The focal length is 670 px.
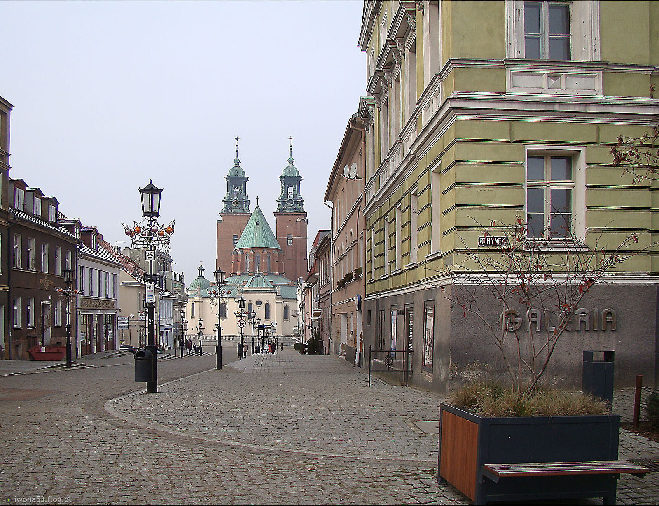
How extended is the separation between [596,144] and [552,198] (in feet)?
4.17

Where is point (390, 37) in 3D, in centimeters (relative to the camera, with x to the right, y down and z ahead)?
(160, -569, 1775)

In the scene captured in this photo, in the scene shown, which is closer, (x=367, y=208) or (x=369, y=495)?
(x=369, y=495)

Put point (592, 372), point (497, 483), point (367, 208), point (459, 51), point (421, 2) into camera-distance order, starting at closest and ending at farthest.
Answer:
point (497, 483) < point (592, 372) < point (459, 51) < point (421, 2) < point (367, 208)

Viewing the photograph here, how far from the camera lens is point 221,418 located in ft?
36.3

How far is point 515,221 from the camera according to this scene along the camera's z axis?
12.3 meters

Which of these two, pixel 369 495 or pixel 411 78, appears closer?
pixel 369 495

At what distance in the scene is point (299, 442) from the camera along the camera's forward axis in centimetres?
891

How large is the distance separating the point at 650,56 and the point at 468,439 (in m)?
10.0

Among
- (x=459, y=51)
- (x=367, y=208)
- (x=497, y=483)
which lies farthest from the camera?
(x=367, y=208)

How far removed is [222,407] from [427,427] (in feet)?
14.0

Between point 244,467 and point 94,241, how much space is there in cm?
4286

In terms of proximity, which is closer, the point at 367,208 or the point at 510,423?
the point at 510,423

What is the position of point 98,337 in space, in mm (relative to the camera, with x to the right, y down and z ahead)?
(-16198, 5914, 47125)

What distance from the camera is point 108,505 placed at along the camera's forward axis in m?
6.07

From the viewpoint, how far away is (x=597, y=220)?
12484 mm

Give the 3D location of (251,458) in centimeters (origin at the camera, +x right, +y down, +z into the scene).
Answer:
(-94, 246, 805)

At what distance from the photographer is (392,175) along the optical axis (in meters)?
18.5

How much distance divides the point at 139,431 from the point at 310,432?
8.54 ft

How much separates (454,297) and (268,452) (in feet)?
16.7

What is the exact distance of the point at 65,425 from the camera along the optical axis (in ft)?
35.0

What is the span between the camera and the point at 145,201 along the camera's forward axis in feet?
54.4

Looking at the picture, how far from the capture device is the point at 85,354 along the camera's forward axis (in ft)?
143
